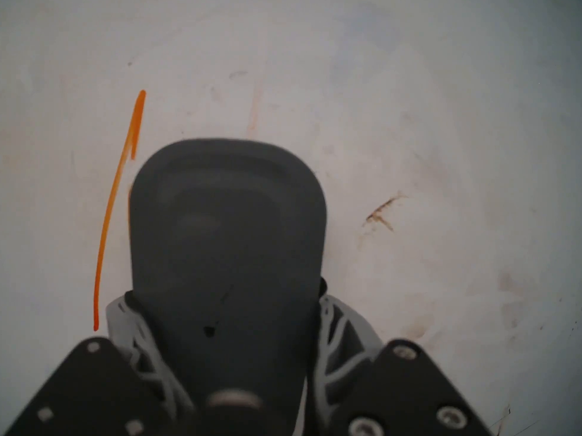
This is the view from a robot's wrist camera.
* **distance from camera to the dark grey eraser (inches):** 3
